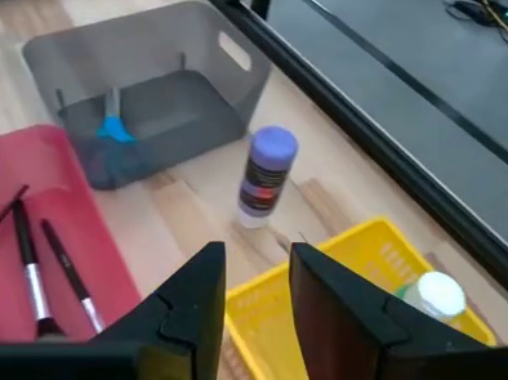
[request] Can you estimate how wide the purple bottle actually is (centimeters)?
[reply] roughly 3.1 cm
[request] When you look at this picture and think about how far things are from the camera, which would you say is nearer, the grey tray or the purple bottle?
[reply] the purple bottle
